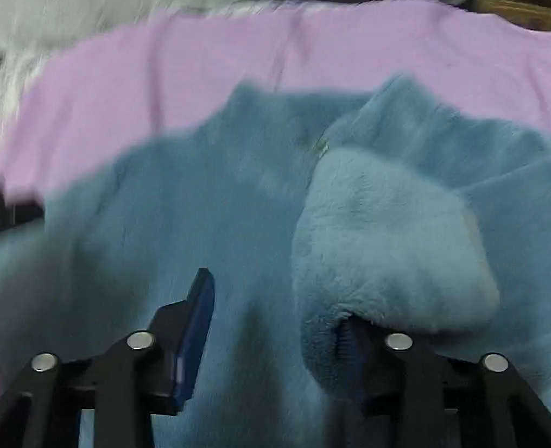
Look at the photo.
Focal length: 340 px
Input: In terms of distance to the camera, which is greater: the spot at pixel <176, 392> or the garment @ <182, 215>?
Output: garment @ <182, 215>
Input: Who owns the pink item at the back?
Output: Can't tell who owns it from a photo.
Input: Tell me how far it is between the garment @ <182, 215> and the spot at pixel <67, 207>. I need it in cm. Just the number.
Output: 9.2
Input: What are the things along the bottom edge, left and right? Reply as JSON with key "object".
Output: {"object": "black gripper fingers"}
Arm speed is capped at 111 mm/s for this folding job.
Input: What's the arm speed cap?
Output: 111 mm/s
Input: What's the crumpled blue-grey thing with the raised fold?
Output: a piece of fabric, possibly a garment
